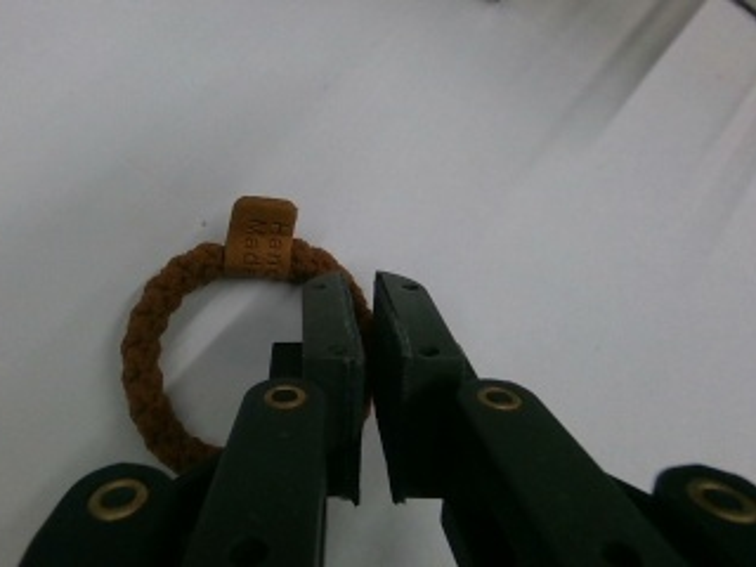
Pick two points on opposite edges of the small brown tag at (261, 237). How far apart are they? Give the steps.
True span ≈ 1.2 cm
Edge pixels: (228, 234), (292, 241)
Span in pixels = √((292 - 228)² + (241 - 234)²) = 64 px
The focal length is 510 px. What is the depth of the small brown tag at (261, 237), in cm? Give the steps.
Depth = focal length · true span / span in pixels = 510 · 1.2 / 64 = 9.6 cm
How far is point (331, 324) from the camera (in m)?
0.08
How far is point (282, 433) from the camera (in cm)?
6.4
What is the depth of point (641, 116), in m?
0.15
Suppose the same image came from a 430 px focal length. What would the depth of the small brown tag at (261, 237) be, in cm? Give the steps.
Depth = focal length · true span / span in pixels = 430 · 1.2 / 64 = 8.1 cm
